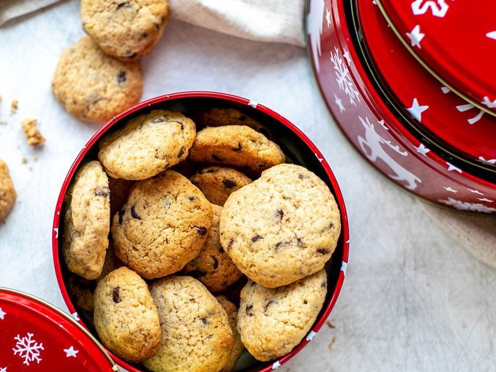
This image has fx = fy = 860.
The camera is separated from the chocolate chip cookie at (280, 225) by 19 inches.
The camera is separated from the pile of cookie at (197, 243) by 20 inches.
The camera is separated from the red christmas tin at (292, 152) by 21 inches.
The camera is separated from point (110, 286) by 20 inches.
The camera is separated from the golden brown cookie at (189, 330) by 20 inches.
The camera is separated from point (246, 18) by 22 inches.
